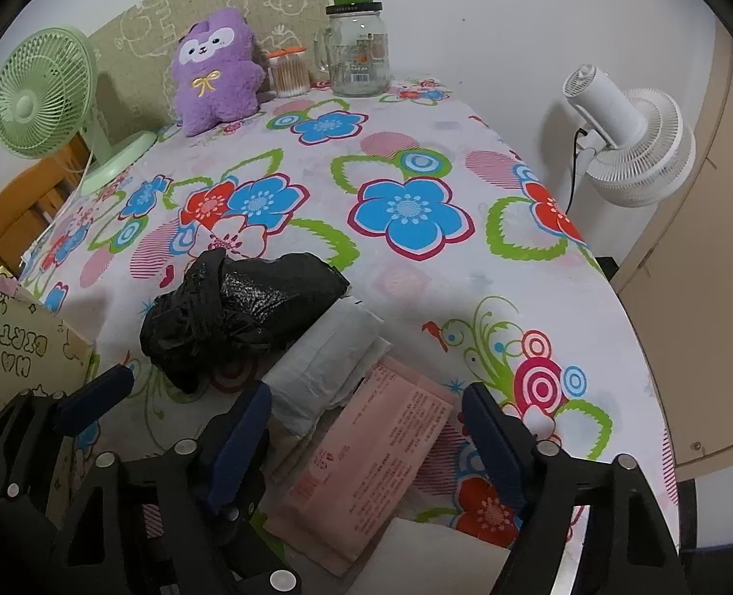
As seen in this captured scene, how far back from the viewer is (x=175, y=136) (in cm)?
36.4

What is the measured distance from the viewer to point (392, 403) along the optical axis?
0.383 ft

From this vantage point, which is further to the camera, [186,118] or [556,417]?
[186,118]

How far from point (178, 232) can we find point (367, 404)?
20.2 centimetres

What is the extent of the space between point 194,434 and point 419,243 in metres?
0.163

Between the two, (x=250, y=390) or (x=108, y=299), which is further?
(x=108, y=299)

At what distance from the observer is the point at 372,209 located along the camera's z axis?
19.9 centimetres

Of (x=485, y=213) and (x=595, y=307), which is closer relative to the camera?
(x=595, y=307)

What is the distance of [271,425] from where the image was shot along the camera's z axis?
0.116 meters

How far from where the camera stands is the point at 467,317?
0.147 m

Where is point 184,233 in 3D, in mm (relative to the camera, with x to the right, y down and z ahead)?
(-144, -52, 206)

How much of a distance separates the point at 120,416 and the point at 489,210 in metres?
0.273

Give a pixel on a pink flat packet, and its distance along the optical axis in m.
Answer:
[384, 467], 0.102 m

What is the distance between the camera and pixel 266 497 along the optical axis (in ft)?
0.342

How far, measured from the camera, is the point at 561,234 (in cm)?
17.9

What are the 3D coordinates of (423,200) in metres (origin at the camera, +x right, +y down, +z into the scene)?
(0.039, -0.067, 0.201)

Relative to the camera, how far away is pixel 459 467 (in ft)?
0.350

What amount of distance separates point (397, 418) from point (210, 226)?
191 millimetres
